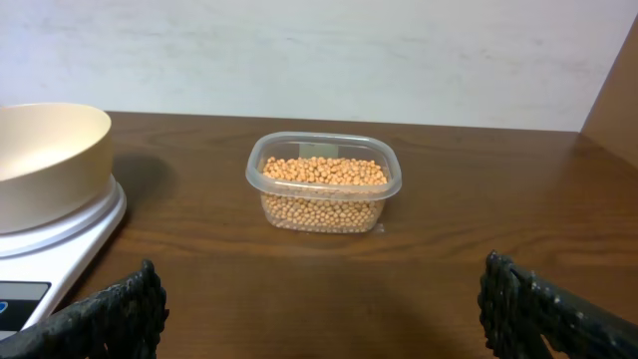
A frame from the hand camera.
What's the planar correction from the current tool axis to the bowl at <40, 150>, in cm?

Left: 30.3 centimeters, then down: 4.6 centimeters.

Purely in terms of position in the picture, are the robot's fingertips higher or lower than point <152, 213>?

Lower.

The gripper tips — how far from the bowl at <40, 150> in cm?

40.0 centimeters.

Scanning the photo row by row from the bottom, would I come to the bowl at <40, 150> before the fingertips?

No.

